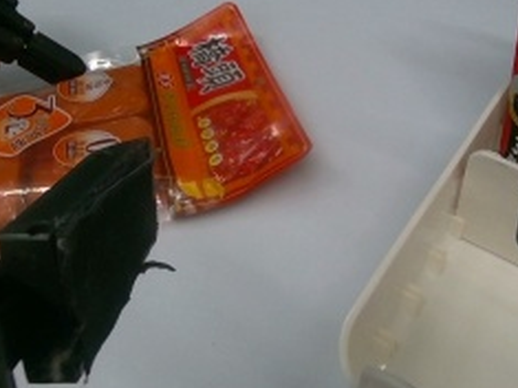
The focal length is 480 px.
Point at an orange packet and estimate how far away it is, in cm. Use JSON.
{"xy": [234, 139], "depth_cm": 28.2}
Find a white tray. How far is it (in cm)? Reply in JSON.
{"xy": [463, 340], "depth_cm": 20.4}
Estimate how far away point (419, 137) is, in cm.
30.3
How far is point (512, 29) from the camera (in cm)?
38.7
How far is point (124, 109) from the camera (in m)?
0.32
